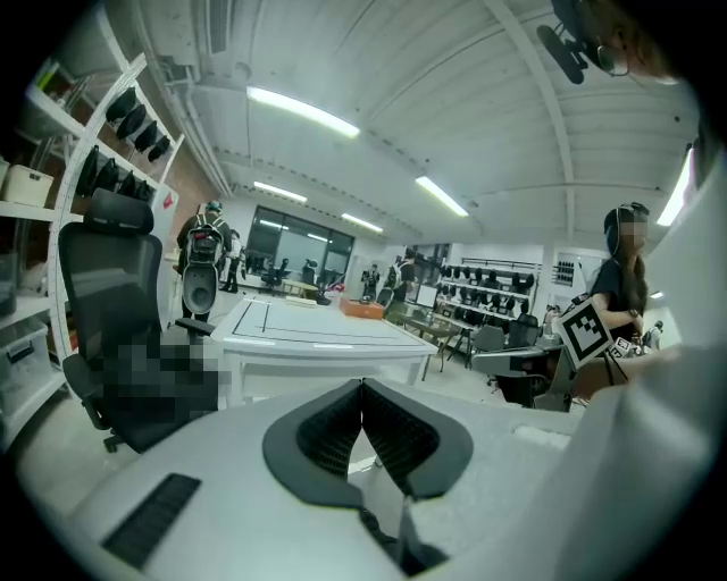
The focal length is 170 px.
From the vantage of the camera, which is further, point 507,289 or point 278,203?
point 278,203

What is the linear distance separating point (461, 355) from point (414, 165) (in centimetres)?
355.8

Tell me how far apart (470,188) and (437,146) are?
3.306 ft

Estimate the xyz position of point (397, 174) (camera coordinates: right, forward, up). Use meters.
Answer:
(0.574, 2.549, 1.980)

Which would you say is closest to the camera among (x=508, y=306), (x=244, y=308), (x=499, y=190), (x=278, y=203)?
(x=244, y=308)

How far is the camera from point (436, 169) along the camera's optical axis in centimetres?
214.5

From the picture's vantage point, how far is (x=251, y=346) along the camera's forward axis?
0.362m

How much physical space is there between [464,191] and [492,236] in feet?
6.133

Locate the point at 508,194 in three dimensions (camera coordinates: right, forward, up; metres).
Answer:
(2.277, 2.000, 1.513)

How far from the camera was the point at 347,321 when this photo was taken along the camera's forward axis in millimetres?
821

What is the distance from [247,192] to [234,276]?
255.3 cm

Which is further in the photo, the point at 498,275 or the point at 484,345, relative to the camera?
the point at 498,275

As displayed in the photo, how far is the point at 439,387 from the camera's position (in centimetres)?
182.4

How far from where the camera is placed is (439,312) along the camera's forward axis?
3.823m

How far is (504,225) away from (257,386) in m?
4.471

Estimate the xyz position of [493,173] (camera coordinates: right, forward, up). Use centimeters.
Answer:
(178.9, 173.6, 162.0)

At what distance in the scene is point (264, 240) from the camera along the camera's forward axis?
14.874 feet

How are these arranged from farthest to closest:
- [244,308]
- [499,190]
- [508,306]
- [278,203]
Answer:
[278,203]
[508,306]
[499,190]
[244,308]

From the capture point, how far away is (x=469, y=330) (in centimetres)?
278.6

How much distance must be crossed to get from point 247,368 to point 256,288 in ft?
16.072

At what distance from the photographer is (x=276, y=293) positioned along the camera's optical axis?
15.637 feet

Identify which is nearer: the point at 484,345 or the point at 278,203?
the point at 484,345

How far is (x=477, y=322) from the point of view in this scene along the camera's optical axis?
296.5cm
